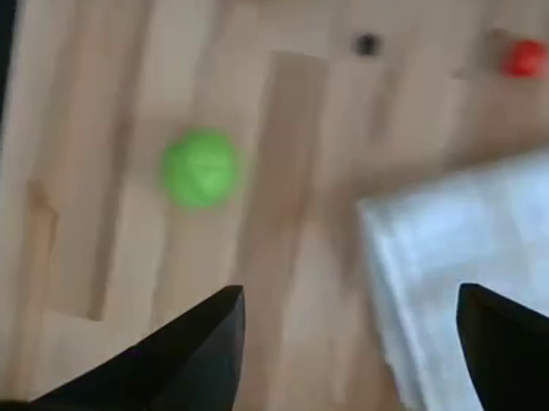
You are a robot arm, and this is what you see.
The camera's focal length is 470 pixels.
Comparing the point at (67,130) with the point at (503,226), the nearer to the camera is the point at (503,226).
The point at (464,337) has a depth from the camera of 9.8 cm.
Measured from the camera, the point at (57,151) is 35.0 cm away.
The point at (538,277) lies at roughly 29.0 cm from the camera.
Seen from the camera, the point at (344,271) lies at a depth of 33.0 cm.
The distance separating the point at (57,151) and the point at (67,130) is roughly 1.6 cm.
